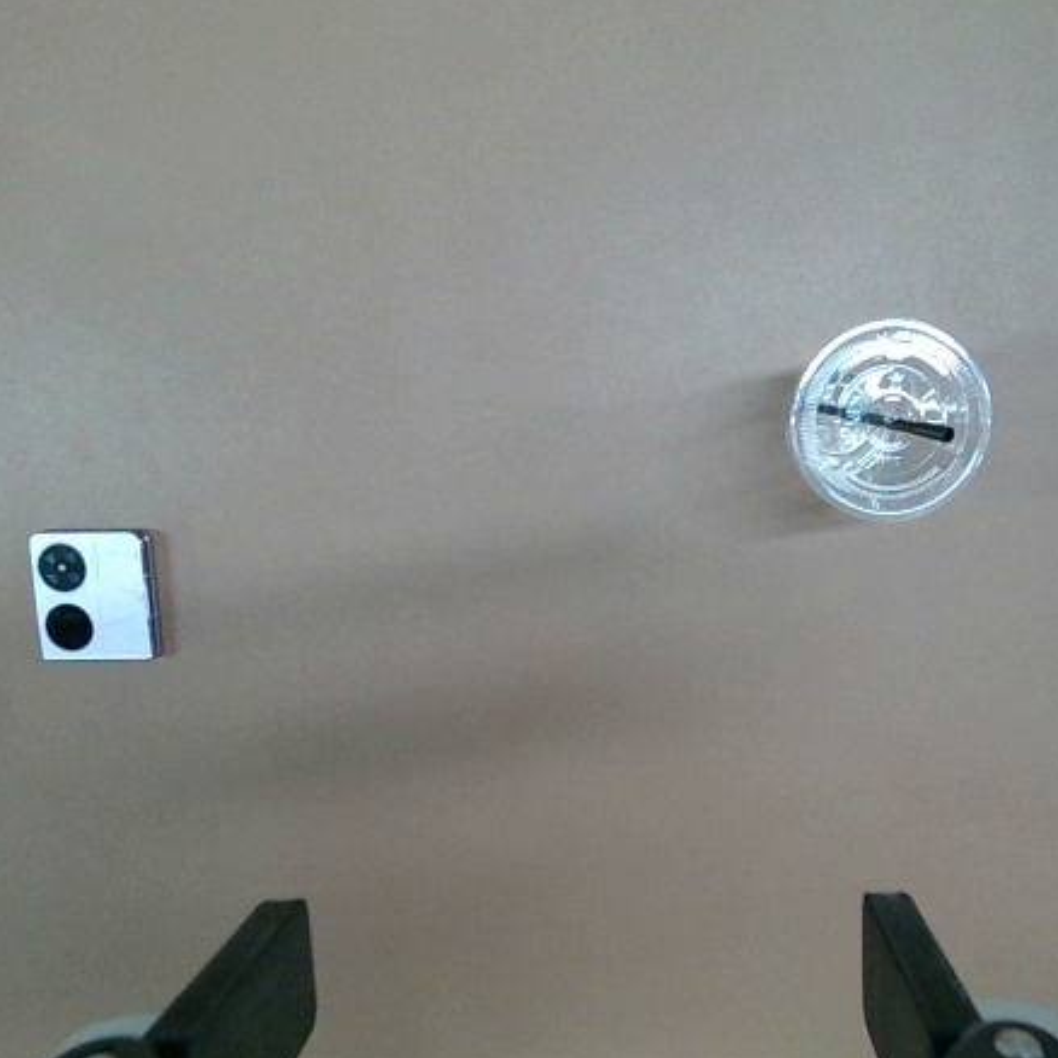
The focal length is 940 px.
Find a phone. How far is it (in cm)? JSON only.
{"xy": [95, 578], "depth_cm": 60.6}
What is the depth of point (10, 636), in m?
0.63
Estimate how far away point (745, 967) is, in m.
0.66
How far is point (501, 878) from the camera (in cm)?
65.5
